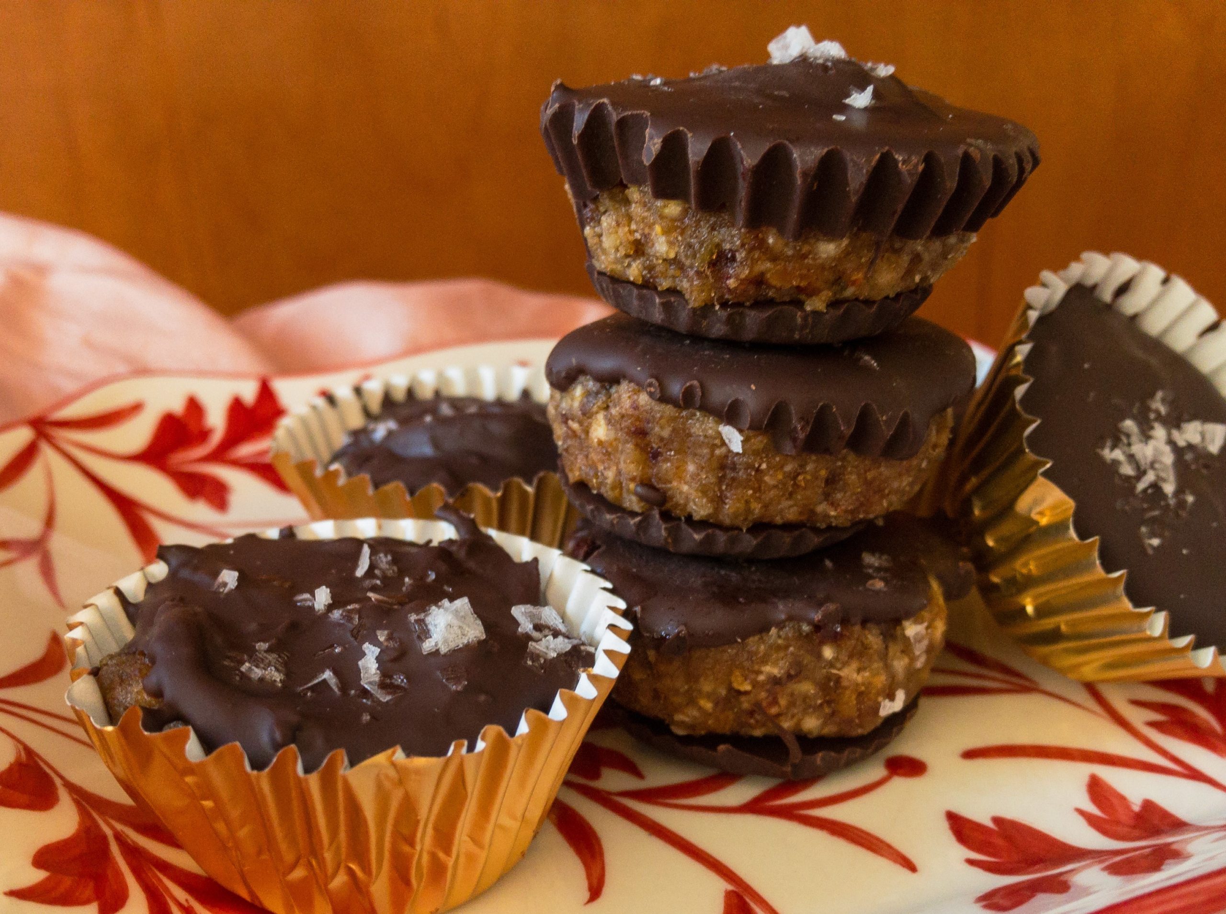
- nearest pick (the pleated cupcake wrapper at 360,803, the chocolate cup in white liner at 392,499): the pleated cupcake wrapper
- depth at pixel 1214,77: 0.318 metres
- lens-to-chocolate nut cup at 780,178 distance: 0.180 metres
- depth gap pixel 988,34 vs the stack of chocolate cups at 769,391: 0.160 metres
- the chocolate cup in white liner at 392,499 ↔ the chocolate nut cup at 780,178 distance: 0.096 metres
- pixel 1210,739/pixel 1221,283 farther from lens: pixel 1221,283
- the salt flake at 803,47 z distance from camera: 0.201 metres
